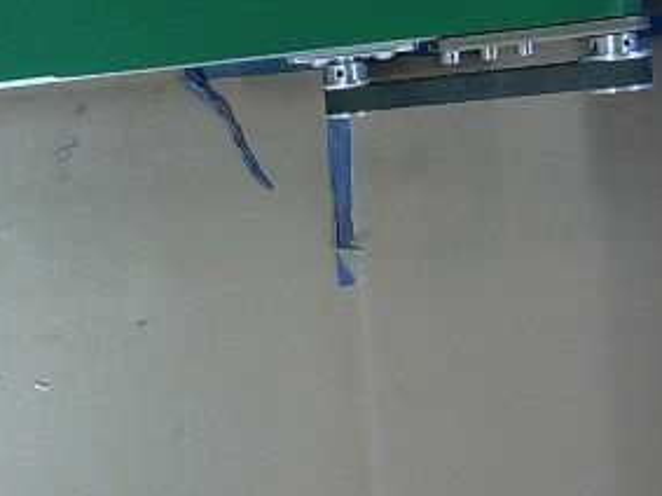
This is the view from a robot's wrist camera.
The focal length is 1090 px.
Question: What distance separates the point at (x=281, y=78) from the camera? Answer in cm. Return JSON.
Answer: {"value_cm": 46.8}

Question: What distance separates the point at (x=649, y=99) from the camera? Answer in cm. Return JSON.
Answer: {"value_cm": 48.1}

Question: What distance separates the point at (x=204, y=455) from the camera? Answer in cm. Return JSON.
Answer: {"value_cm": 49.6}

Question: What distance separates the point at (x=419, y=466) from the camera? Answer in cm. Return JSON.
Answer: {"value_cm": 50.4}

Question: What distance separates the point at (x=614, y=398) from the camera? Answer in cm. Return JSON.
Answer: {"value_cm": 50.5}

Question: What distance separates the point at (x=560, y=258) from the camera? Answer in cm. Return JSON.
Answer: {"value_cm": 49.2}

